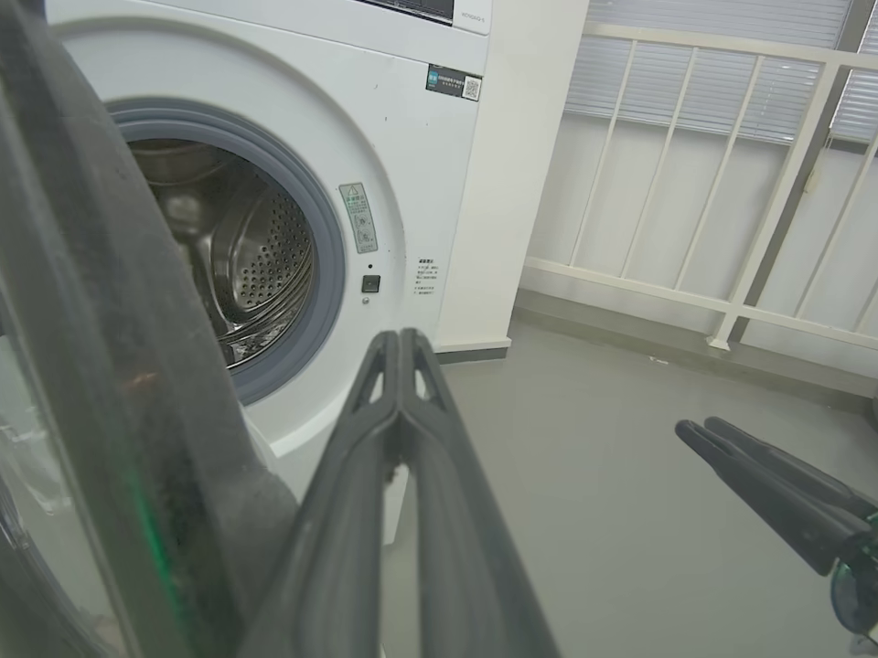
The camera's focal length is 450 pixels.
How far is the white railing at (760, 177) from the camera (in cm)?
152.3
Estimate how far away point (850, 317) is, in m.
1.573
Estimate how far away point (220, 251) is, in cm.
82.7
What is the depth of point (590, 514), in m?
0.906
